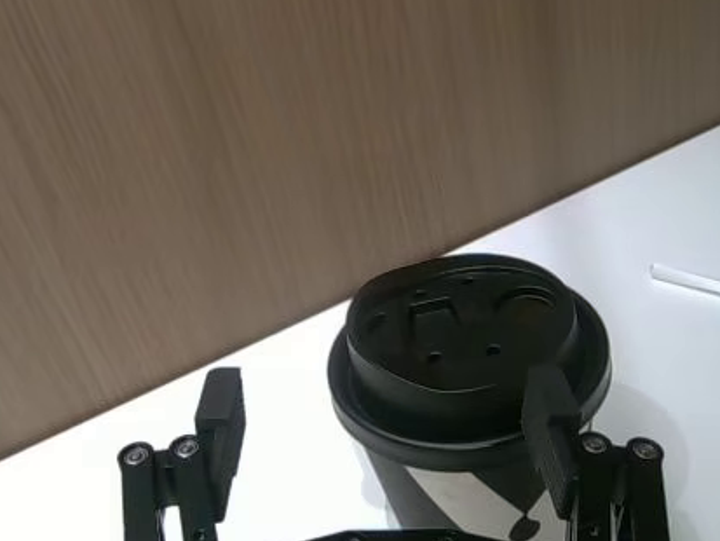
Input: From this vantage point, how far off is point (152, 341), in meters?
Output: about 0.395 meters
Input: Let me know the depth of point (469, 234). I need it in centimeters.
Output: about 48.3 centimeters
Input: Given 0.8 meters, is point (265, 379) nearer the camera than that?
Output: yes
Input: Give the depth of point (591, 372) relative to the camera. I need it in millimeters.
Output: about 203 millimeters
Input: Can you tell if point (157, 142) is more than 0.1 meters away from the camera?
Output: yes
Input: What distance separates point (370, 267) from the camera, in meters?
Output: about 0.455 meters
